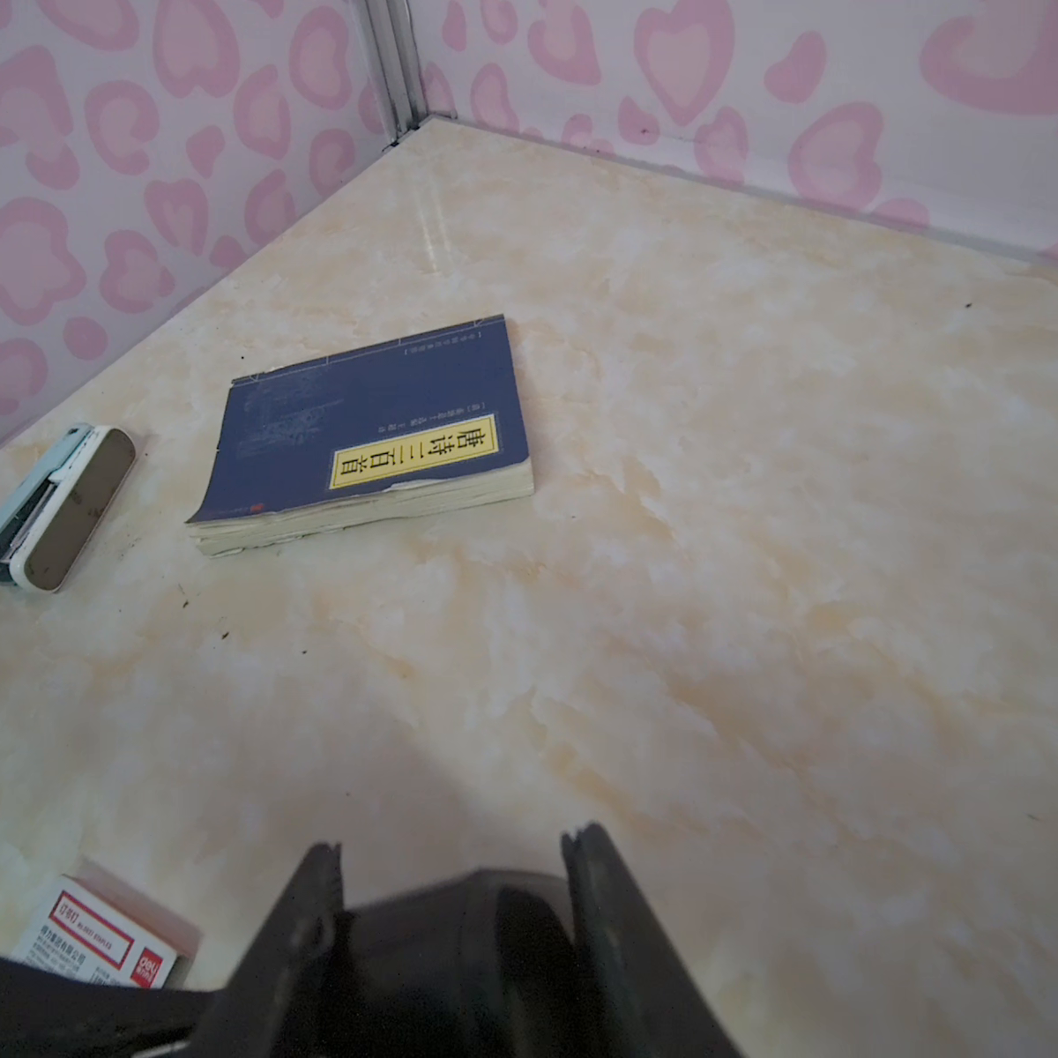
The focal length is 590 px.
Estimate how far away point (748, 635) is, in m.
0.245
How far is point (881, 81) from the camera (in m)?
0.341
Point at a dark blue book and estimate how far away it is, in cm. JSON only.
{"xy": [379, 431], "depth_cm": 33.5}
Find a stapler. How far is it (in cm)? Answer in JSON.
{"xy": [26, 548], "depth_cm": 32.4}
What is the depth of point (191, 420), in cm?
39.8
